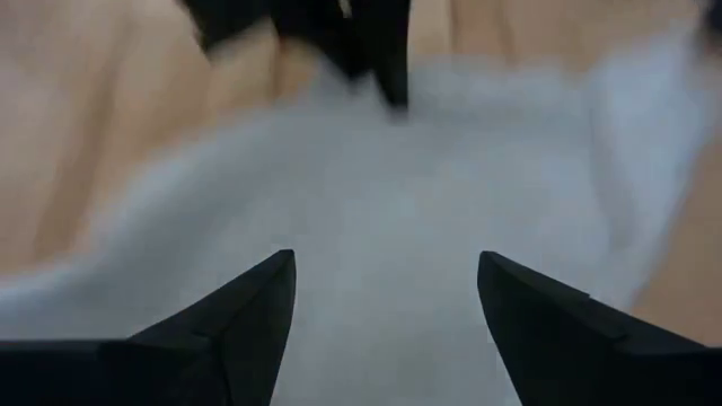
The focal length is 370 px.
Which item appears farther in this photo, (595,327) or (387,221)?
(387,221)

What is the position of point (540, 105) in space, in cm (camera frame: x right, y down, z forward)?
(11.8, -6.7, 24.2)

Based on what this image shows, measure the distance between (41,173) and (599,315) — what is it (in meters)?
0.325

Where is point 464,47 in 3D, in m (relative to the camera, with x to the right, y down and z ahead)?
(0.074, -0.117, 0.269)

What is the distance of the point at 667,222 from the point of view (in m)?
0.202

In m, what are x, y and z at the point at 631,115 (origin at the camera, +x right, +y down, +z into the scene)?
(0.172, -0.059, 0.233)

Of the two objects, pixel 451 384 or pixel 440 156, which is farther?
pixel 440 156

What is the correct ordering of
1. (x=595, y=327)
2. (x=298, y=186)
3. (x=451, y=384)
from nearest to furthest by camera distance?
(x=595, y=327)
(x=451, y=384)
(x=298, y=186)

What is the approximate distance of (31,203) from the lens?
0.239 metres

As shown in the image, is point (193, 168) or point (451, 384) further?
point (193, 168)

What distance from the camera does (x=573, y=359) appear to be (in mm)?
67

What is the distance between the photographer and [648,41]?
10.17 inches

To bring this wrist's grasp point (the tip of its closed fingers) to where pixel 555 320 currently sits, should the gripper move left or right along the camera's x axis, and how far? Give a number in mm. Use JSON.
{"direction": "right", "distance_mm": 28}

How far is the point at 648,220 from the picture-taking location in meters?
0.203

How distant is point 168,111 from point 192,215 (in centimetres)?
9.2

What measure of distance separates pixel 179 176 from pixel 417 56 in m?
0.187

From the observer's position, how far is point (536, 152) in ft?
0.744

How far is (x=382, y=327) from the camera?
0.189 metres

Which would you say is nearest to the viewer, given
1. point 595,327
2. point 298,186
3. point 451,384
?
point 595,327

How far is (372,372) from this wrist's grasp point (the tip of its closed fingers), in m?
0.095

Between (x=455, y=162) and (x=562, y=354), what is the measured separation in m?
0.168

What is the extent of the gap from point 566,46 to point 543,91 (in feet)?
0.158

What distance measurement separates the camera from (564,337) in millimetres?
70

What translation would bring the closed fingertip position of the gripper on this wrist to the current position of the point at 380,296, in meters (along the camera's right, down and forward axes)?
(-0.001, 0.029, 0.087)

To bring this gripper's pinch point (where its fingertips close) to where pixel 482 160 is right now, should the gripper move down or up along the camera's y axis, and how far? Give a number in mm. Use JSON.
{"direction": "up", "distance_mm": 48}

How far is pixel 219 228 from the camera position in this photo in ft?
0.725

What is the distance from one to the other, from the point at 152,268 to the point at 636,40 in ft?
1.180
